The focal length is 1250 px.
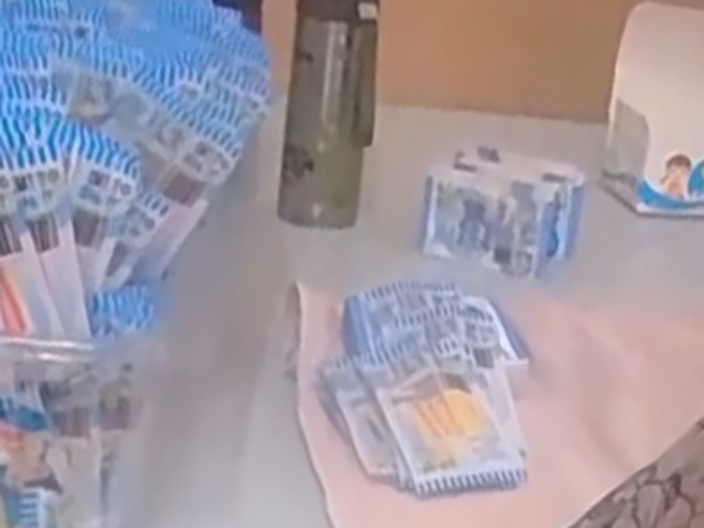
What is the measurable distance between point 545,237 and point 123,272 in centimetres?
49.0

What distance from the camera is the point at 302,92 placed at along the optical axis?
105.6cm

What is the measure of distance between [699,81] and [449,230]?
1.149ft

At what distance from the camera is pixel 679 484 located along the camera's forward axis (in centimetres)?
29.8

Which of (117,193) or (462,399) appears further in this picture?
(462,399)

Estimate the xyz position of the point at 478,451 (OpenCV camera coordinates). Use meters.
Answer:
(0.067, 0.099, 0.659)

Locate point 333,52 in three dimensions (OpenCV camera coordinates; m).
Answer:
(-0.015, -0.171, 1.016)

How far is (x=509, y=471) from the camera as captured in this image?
66.3 cm

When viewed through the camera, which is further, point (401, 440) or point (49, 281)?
point (401, 440)

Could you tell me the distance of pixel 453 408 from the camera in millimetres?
678

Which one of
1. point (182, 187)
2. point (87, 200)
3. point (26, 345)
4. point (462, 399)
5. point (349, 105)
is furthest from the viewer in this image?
point (349, 105)

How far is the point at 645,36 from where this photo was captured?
3.857 ft

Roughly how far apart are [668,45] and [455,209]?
0.33 metres

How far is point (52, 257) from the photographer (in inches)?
19.22

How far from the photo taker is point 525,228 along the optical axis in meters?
0.98

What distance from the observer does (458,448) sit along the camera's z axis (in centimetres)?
65.7

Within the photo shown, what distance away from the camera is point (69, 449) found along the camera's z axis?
522mm

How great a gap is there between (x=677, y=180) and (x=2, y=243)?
822mm

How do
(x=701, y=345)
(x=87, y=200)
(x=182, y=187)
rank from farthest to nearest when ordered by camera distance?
(x=701, y=345)
(x=182, y=187)
(x=87, y=200)

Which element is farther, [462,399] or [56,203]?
[462,399]

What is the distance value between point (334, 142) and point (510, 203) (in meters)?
0.16

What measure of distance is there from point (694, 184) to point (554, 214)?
0.806 feet

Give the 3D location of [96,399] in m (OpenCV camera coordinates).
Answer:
(-0.104, 0.055, 0.516)
